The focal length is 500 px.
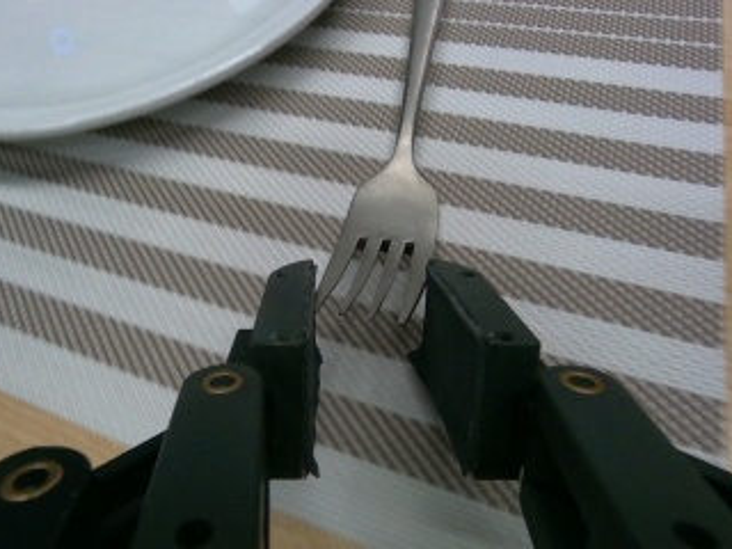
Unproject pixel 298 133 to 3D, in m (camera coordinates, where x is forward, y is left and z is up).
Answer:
(0.150, 0.021, 0.043)

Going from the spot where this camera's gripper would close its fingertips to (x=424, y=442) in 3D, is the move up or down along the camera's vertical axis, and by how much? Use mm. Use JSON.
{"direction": "down", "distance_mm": 28}

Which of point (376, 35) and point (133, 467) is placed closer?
point (133, 467)

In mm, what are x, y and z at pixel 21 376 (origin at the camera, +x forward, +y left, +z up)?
(116, 85, -25)

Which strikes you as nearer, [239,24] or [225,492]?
[225,492]

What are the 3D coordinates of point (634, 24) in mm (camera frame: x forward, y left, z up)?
(165, -86, 80)

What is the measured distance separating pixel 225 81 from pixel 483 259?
0.107 meters

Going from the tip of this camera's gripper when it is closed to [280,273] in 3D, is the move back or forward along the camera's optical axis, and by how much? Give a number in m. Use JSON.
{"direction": "back", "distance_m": 0.020}

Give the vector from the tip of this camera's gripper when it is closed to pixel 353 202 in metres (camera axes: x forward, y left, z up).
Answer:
(0.020, 0.004, 0.026)

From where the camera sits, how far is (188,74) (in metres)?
0.141

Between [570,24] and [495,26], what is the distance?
0.94 inches

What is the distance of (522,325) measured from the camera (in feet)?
0.247

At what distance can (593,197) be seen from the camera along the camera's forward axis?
0.132 meters

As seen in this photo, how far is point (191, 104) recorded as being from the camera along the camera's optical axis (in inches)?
6.33

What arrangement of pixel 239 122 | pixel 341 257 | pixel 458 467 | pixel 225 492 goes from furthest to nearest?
pixel 239 122 > pixel 341 257 > pixel 458 467 > pixel 225 492

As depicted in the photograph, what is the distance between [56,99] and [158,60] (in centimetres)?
3.7

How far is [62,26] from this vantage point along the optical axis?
185 mm

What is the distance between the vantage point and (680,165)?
0.444ft

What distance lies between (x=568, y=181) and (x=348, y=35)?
0.303 feet

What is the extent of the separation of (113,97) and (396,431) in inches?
4.79

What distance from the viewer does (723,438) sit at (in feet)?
0.332

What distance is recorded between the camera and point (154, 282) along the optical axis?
127 mm

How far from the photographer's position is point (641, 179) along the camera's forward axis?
134mm

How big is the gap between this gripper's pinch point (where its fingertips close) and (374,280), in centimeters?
0.9

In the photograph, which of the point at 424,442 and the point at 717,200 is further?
the point at 717,200

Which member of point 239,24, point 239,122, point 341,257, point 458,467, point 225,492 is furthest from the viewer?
point 239,24
